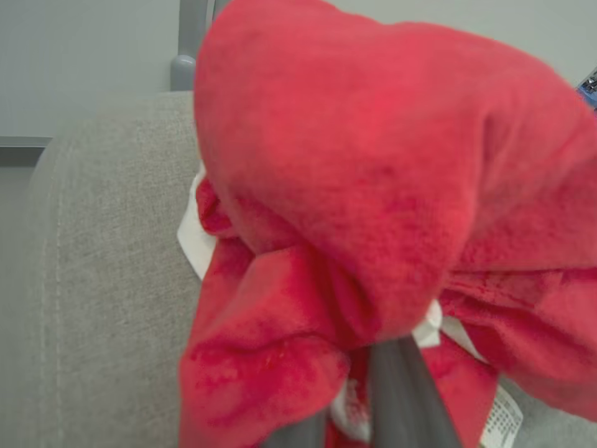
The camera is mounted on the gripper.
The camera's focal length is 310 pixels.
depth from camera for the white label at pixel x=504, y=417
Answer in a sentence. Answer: It's 124mm away.
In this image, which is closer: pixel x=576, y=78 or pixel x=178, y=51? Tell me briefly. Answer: Pixel x=178, y=51, by the look of it.
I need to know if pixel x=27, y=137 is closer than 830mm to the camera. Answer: yes
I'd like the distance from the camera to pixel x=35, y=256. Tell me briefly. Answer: 165mm.
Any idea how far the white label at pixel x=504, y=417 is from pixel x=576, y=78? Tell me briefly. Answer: Somewhere around 985mm.
